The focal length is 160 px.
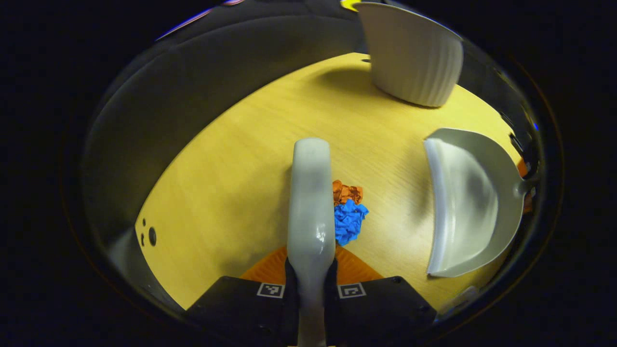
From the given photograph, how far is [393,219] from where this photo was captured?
0.474 feet

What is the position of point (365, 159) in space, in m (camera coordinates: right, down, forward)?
(0.072, -0.026, 0.181)

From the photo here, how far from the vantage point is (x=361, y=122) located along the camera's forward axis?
0.208 metres

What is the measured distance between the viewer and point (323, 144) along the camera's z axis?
145mm

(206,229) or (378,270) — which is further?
(206,229)

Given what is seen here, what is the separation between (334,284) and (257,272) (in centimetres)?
5.5

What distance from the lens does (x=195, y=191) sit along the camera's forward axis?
0.669 feet

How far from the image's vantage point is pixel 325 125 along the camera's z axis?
21.6 centimetres

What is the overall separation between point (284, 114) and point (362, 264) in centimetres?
25.8

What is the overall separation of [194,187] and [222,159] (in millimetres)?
75

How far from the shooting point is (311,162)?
136 millimetres

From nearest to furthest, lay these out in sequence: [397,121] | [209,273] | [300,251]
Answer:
[300,251] → [209,273] → [397,121]

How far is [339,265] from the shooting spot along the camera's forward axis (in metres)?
0.099

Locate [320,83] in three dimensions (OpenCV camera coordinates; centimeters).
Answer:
(2.8, -23.3, 27.6)

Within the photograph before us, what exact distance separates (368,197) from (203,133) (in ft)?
1.100

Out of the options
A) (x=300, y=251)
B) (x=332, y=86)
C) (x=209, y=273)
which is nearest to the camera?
(x=300, y=251)

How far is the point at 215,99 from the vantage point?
0.762 feet

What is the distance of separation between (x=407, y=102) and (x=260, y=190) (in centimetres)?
30.6

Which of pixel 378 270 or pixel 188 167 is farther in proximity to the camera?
pixel 188 167

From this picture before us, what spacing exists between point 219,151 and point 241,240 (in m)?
0.168

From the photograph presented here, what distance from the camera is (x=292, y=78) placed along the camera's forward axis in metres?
0.301

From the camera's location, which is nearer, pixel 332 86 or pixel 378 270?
pixel 378 270

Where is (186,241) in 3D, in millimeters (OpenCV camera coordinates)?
(-196, 117, 170)
